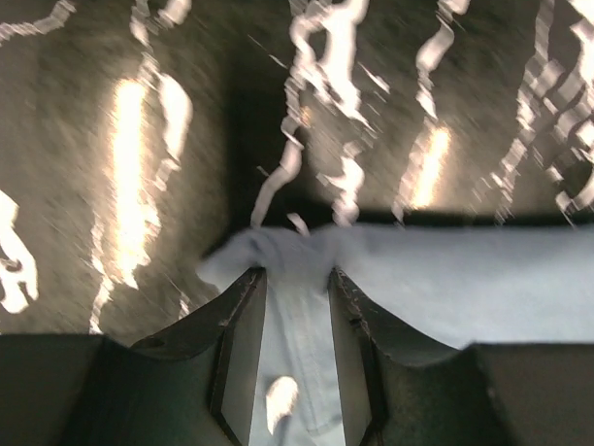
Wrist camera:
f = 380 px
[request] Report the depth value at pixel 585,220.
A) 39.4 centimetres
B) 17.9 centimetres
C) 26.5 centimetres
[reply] B
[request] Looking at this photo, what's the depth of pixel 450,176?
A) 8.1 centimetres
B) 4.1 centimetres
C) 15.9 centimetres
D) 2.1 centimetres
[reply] C
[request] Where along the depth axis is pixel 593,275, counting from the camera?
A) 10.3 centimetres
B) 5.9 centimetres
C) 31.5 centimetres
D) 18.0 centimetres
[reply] D
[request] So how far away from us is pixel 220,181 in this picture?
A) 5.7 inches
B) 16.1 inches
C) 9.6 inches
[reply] A
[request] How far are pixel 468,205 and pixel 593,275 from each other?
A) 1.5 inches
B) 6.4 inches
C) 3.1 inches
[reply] C
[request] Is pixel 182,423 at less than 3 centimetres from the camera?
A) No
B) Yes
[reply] A
